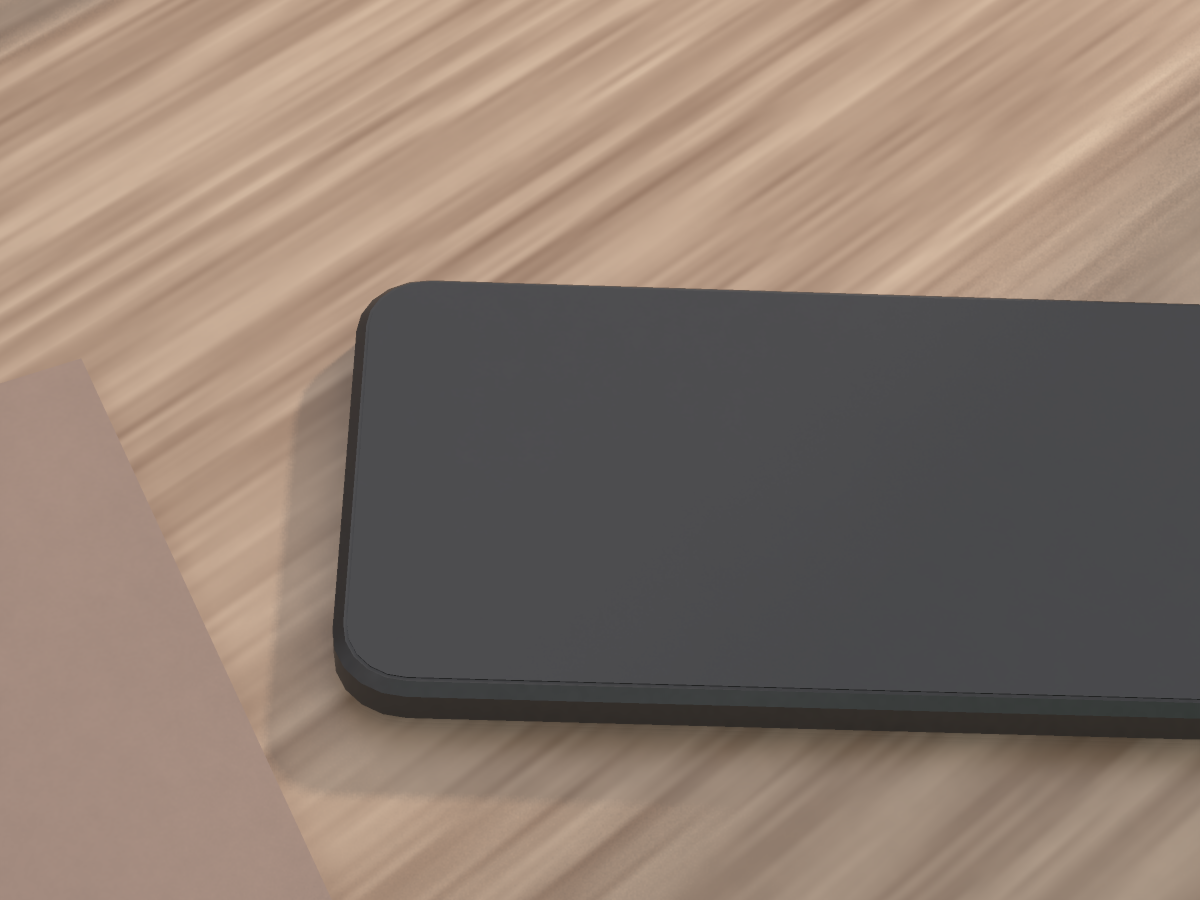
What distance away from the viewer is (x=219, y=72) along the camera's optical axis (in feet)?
1.534

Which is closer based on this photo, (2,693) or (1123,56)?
(2,693)

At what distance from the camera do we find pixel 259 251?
0.443 meters

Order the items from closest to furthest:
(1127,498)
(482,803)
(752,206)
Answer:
1. (482,803)
2. (1127,498)
3. (752,206)

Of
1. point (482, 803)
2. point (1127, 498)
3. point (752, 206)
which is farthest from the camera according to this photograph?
point (752, 206)

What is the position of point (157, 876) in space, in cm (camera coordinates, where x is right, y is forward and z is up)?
(-5.6, 37.1, -5.4)

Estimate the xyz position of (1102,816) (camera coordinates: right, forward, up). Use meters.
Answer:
(0.066, 0.385, -0.048)

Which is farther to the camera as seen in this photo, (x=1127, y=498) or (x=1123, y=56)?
(x=1123, y=56)

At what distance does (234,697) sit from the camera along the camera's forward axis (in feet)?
1.274

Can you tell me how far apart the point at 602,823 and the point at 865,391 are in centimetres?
7.8

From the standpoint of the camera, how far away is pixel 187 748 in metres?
0.383

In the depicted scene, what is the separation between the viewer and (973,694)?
387mm

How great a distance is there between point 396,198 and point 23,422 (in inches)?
2.79

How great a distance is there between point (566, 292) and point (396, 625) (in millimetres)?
65

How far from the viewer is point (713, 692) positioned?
386 mm

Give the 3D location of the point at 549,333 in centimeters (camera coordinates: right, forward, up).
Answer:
(-0.7, 42.4, 1.7)

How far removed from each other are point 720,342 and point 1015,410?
4.4 cm

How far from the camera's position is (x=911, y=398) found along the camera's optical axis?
419 mm

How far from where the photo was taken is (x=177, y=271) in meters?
0.440

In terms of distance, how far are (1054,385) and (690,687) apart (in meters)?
0.076

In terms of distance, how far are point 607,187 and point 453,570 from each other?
8.4 cm

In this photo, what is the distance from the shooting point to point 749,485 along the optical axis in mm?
408
